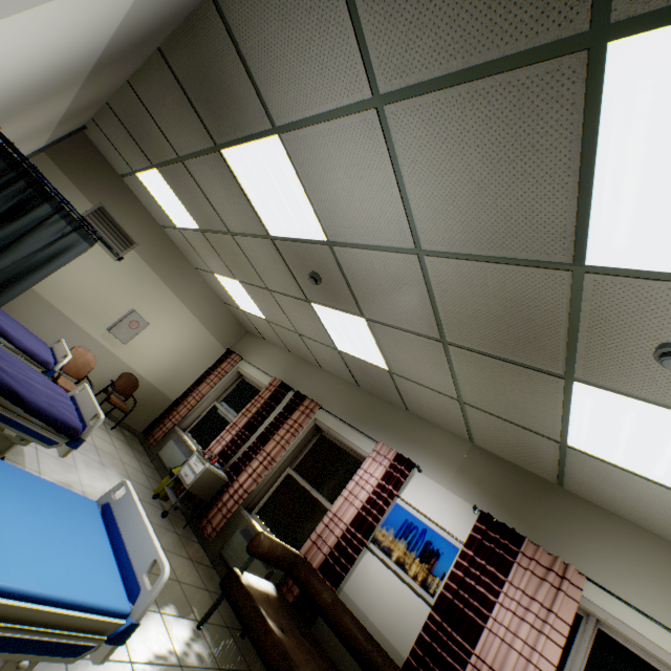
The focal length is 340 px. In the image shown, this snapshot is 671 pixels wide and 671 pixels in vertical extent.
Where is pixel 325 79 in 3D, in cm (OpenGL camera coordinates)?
(-6, 150, -196)

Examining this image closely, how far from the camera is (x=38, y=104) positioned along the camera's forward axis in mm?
2342

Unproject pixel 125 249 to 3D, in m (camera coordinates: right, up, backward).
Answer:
(-3.90, 1.60, -6.22)

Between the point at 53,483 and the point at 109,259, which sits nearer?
the point at 53,483

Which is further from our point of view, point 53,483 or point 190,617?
point 190,617

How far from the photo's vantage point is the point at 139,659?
2346 millimetres

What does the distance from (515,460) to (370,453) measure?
1.79 metres

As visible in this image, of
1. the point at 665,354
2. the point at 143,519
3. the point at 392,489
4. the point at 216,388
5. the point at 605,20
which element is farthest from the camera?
the point at 216,388

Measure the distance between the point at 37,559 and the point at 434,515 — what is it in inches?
145

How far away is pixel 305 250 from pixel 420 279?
1.40 metres

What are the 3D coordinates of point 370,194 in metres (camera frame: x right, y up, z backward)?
(0.25, 1.00, -2.38)

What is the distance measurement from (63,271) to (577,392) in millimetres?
7337

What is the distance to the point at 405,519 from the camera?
13.3ft

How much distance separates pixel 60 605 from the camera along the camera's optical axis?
1.47 metres

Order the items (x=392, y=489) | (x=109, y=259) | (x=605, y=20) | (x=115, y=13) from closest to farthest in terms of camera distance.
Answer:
(x=605, y=20), (x=115, y=13), (x=392, y=489), (x=109, y=259)

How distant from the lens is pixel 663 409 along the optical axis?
2092mm

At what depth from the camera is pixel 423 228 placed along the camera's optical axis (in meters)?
2.29

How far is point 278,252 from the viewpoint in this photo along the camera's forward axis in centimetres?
401

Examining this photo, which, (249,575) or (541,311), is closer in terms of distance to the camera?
(541,311)

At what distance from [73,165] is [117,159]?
78cm

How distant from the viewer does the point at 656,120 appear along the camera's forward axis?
1.21 m

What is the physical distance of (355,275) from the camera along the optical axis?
3.27m

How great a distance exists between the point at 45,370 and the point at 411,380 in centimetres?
470
